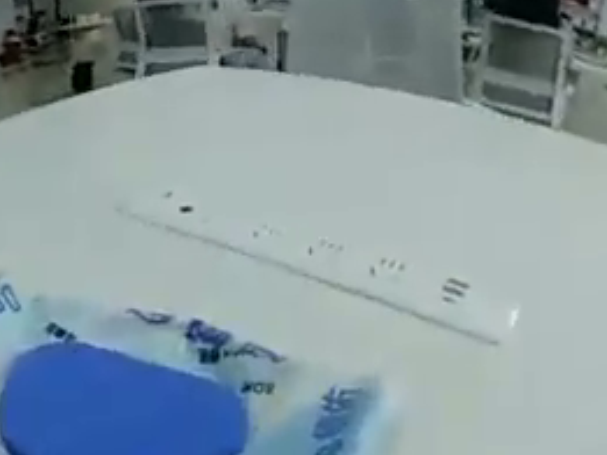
<question>How distant is the pack seen at 124,421 from the surface at 410,212? Answer in inches.</question>
<answer>Roughly 10.8 in in a straight line.</answer>
<question>closer one? the surface at 212,323 / the pack seen at 124,421</question>
<answer>Looks like the pack seen at 124,421.</answer>
<question>In this image, is the white power strip seen at 319,258 over 10 in away from the camera?</question>
<answer>Yes.</answer>
<question>How far is the surface at 191,268 from the white power strip seen at 319,258? Answer in inches.</question>
<answer>Around 3.1 in, point to point.</answer>
<question>Give me the depth of the surface at 294,80. Answer in inches.</question>
<answer>Roughly 34.3 in from the viewpoint.</answer>
